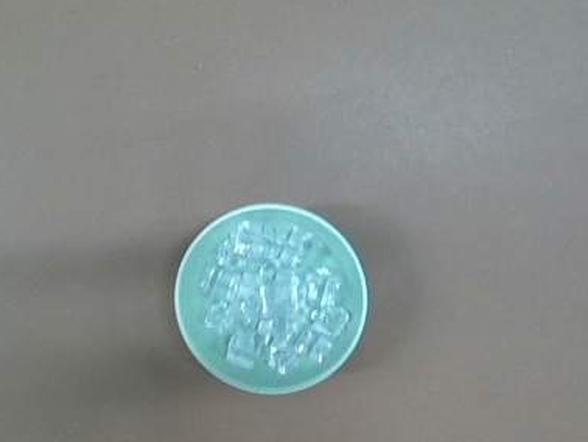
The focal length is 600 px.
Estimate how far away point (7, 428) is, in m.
0.496
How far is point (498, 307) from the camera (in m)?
0.473
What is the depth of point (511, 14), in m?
0.437
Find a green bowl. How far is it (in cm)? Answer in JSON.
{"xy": [259, 380], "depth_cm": 44.1}
